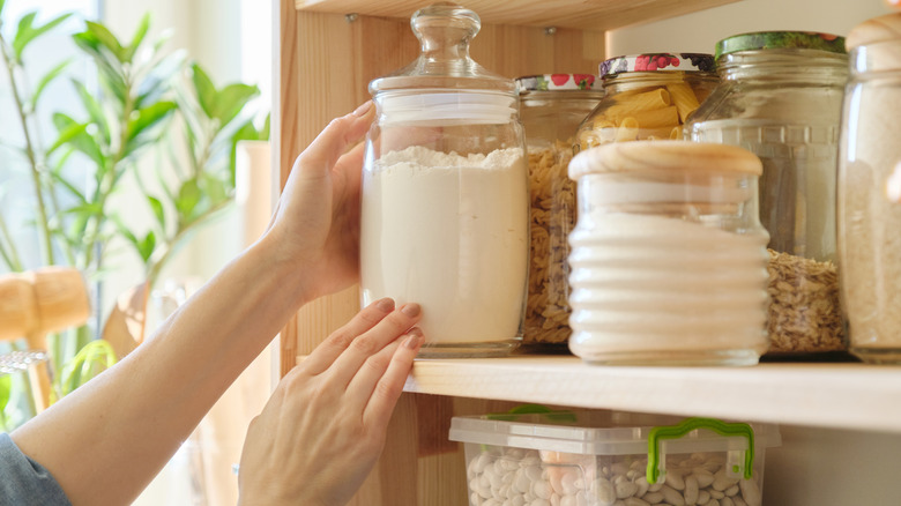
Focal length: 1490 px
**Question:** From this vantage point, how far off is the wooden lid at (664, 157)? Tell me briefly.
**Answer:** Around 88.4 cm.

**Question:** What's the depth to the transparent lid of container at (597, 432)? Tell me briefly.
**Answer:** Depth: 105.2 cm.

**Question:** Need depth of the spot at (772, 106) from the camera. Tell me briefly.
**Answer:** 96.6 cm, roughly.

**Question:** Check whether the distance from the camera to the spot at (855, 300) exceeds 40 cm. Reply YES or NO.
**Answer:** YES

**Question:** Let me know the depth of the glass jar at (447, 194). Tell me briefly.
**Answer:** Somewhere near 102.4 cm.

